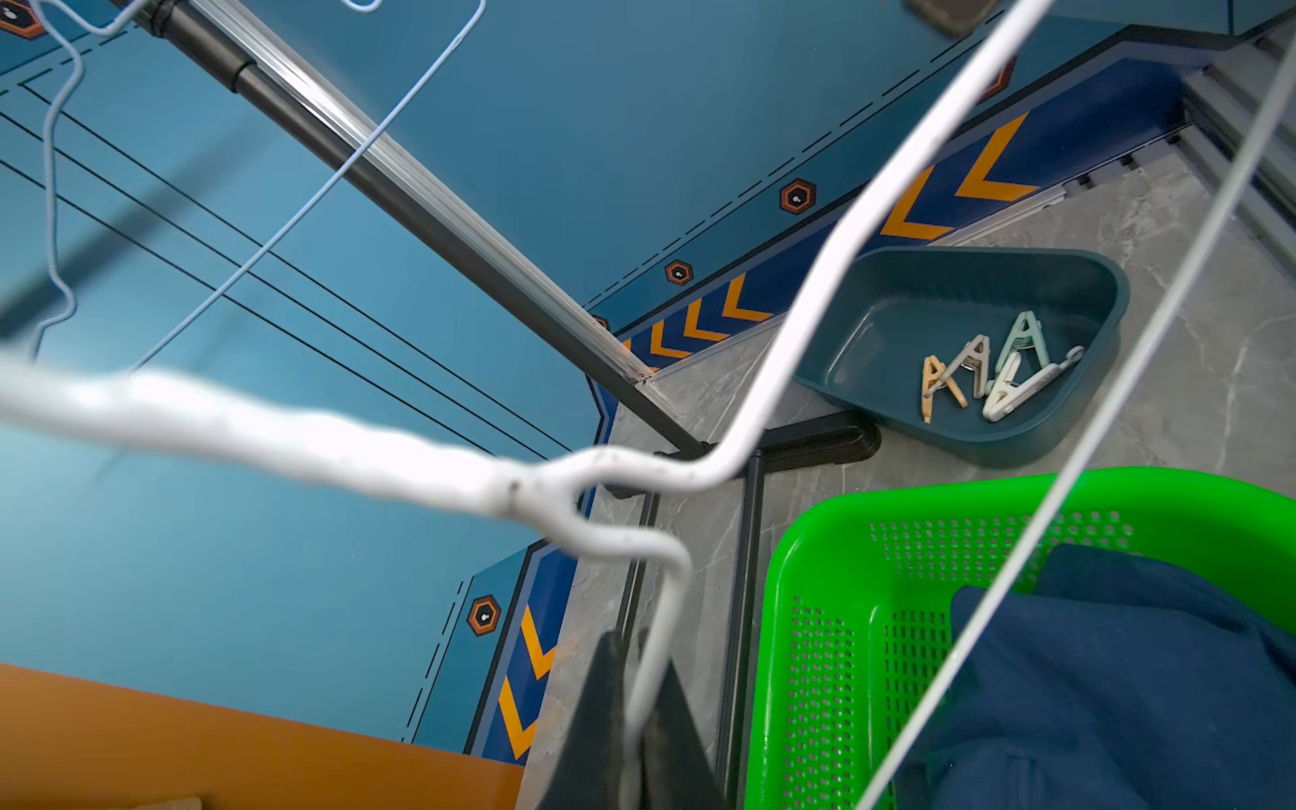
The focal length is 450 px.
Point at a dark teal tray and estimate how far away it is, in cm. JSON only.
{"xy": [920, 299], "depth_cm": 48.5}
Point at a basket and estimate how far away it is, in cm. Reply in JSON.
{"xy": [875, 558], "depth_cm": 35.1}
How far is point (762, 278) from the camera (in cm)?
68.4
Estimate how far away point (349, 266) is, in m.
0.595
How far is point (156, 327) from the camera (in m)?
0.445
